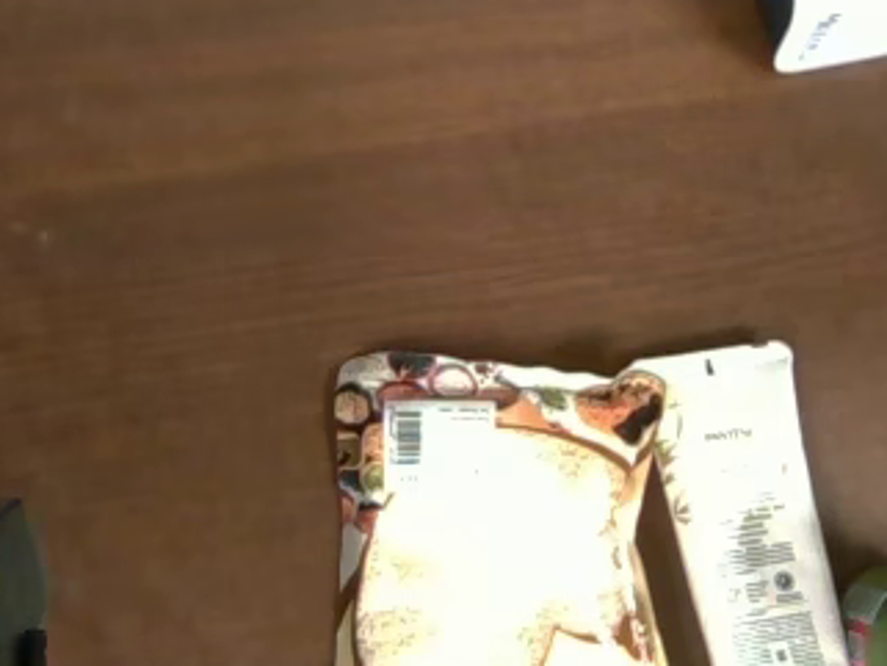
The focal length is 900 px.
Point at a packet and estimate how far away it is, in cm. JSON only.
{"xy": [493, 454], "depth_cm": 39.4}
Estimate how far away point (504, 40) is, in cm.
47.4
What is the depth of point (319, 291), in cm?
43.2
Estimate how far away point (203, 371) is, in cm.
41.8
